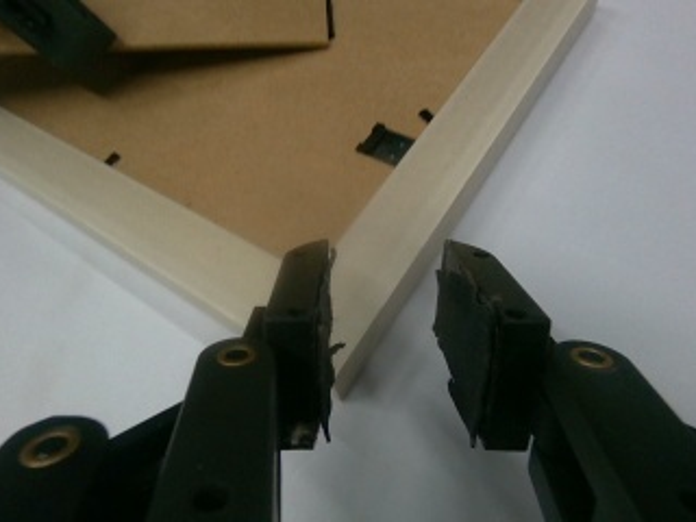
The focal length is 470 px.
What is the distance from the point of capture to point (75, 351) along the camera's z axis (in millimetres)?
154

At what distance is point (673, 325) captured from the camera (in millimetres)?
135

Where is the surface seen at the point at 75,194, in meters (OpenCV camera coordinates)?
(-0.100, -0.024, 0.171)

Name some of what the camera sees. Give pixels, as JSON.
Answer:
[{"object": "small black hanger clip", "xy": [383, 140]}]

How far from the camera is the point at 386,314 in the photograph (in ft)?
0.41

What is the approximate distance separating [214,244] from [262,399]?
0.10 metres

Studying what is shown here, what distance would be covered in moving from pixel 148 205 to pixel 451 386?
124 mm

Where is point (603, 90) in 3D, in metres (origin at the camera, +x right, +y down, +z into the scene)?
(0.101, -0.067, 0.187)

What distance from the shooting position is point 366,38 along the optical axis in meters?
0.20

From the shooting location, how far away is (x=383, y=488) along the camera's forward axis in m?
0.12

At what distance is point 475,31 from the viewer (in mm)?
199

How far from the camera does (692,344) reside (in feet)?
0.43

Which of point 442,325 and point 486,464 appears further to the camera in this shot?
point 486,464

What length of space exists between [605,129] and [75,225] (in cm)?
19.9

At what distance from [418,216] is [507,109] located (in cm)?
6.0

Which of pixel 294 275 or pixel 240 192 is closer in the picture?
pixel 294 275

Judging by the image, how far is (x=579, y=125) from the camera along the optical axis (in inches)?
7.05

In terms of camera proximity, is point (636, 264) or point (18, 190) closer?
point (636, 264)
